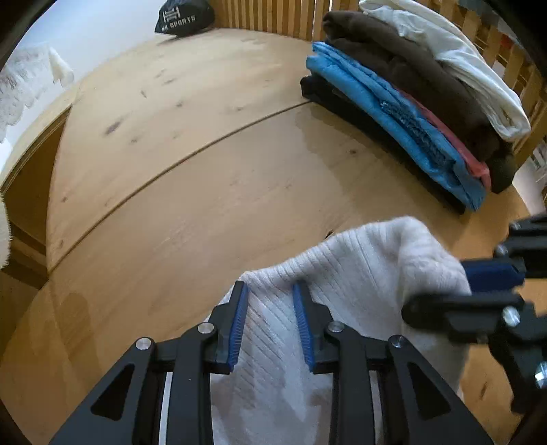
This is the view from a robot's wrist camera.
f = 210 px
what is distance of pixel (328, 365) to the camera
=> It's about 0.06 m away.
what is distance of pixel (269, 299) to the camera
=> It's about 0.13 m away.
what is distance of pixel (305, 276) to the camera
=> It's about 0.12 m away.
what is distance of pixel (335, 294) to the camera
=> It's about 0.12 m away.
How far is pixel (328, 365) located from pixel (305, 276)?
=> Somewhere around 0.06 m.
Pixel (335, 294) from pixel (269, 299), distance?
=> My estimate is 0.04 m.
